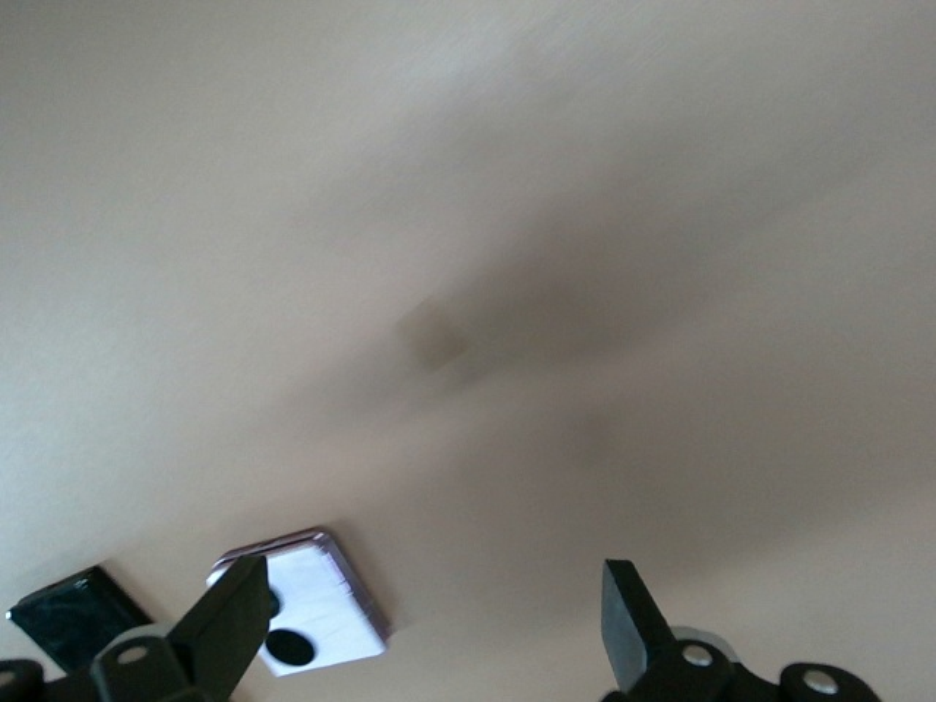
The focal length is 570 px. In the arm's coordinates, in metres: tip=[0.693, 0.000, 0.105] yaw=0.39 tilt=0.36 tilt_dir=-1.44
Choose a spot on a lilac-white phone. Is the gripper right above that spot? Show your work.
Lilac-white phone: at (310, 600)
Going straight down, the gripper lands at: (472, 387)
Error right in the image ≈ -0.090 m
Error up in the image ≈ -0.125 m
Image right, in the arm's axes = (cos(yaw), sin(yaw)) = (cos(0.39), sin(0.39)) = (0.925, 0.380)
Image up, in the arm's axes = (-sin(yaw), cos(yaw)) = (-0.380, 0.925)
Move = error right · image right + error up · image up = -0.090 · (0.925, 0.380) + (-0.125) · (-0.380, 0.925) = (-0.036, -0.150) m
Target = tip + move = (0.693, 0.000) + (-0.036, -0.150) = (0.657, -0.150) m
Length of the move = √((-0.036)² + (-0.150)²) = 0.154 m
Lined up (within 0.02 m)? 0.154 ≥ 0.02, so no
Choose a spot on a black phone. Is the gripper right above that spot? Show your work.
Black phone: at (73, 616)
Going straight down, the gripper lands at: (472, 387)
Error right in the image ≈ -0.244 m
Error up in the image ≈ -0.154 m
Image right, in the arm's axes = (cos(yaw), sin(yaw)) = (cos(0.39), sin(0.39)) = (0.925, 0.380)
Image up, in the arm's axes = (-sin(yaw), cos(yaw)) = (-0.380, 0.925)
Move = error right · image right + error up · image up = -0.244 · (0.925, 0.380) + (-0.154) · (-0.380, 0.925) = (-0.167, -0.235) m
Target = tip + move = (0.693, 0.000) + (-0.167, -0.235) = (0.526, -0.235) m
Length of the move = √((-0.167)² + (-0.235)²) = 0.288 m
Lined up (within 0.02 m)? 0.288 ≥ 0.02, so no
